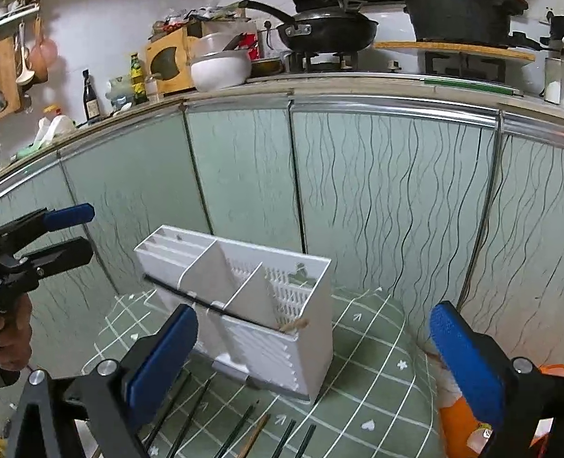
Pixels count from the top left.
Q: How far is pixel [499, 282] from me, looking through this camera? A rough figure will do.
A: Pixel [499, 282] sits about 47 cm away.
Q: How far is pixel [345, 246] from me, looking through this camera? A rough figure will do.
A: Pixel [345, 246] sits about 72 cm away.
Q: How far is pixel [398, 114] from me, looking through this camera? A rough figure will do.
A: Pixel [398, 114] sits about 48 cm away.
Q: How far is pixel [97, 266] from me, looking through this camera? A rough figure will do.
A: Pixel [97, 266] sits about 78 cm away.
